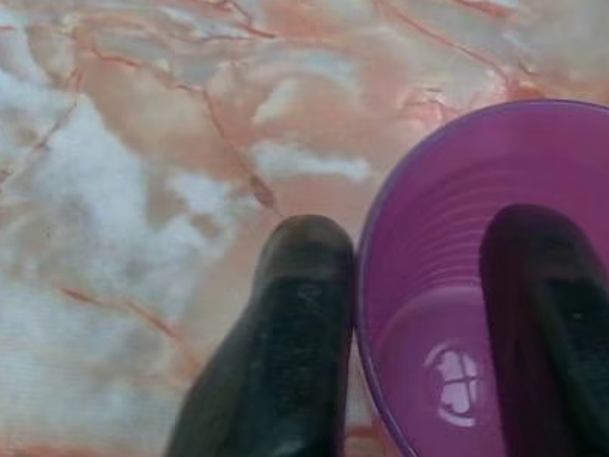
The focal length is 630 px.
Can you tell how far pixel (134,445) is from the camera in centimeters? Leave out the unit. 16.7
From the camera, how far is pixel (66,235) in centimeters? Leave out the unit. 19.3
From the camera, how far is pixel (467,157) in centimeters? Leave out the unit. 11.5
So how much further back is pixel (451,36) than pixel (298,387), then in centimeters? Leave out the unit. 16.3
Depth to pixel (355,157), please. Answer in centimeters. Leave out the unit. 20.4
